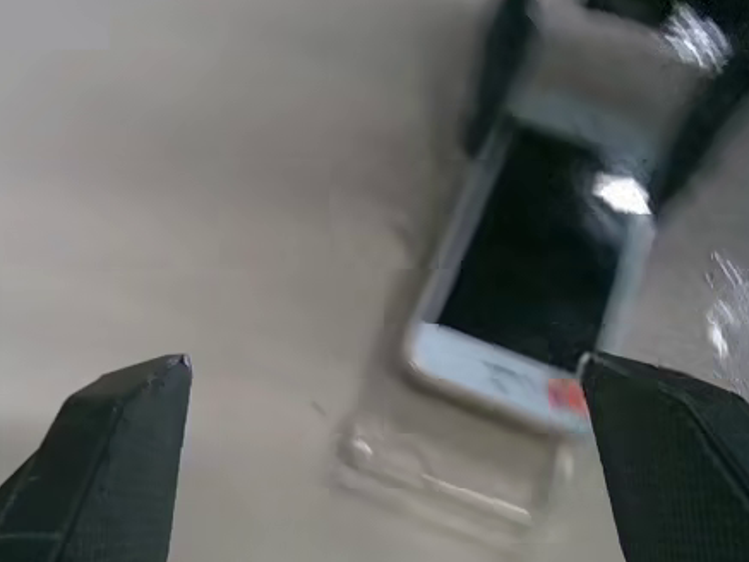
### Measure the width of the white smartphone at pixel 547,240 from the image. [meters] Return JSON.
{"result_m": 0.061}

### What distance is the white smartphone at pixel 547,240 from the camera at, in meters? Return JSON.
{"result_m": 0.219}

